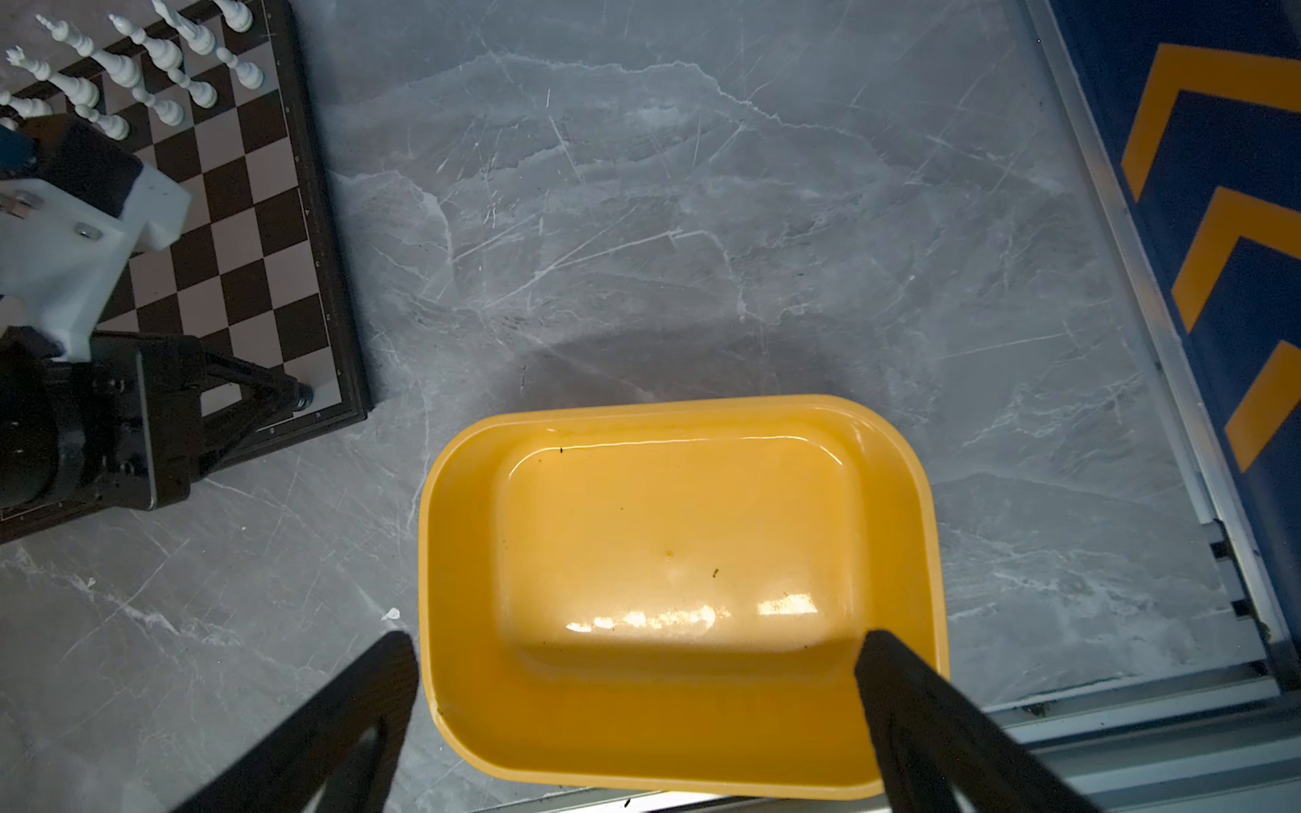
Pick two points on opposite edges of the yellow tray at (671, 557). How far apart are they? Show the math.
Real span ≈ 24.2 cm
Edge pixels: (420, 610), (942, 593)
Apparent span = √((942 − 420)² + (610 − 593)²) = 522 px
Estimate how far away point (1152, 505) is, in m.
0.241
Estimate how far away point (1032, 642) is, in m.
0.245
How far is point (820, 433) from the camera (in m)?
0.258
